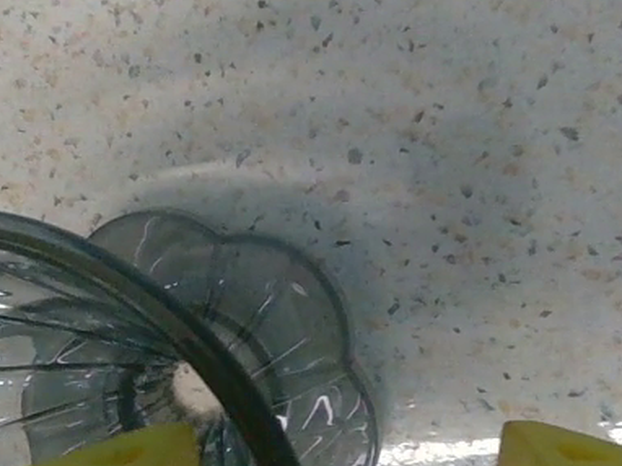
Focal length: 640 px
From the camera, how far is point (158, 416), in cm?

Around 17.1 centimetres.

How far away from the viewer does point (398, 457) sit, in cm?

About 16.0 centimetres.

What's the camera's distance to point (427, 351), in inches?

Maybe 6.1 inches.

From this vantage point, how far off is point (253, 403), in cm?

It's about 8.1 centimetres away.

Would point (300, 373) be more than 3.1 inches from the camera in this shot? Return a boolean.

true

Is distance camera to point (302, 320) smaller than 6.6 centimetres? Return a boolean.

false

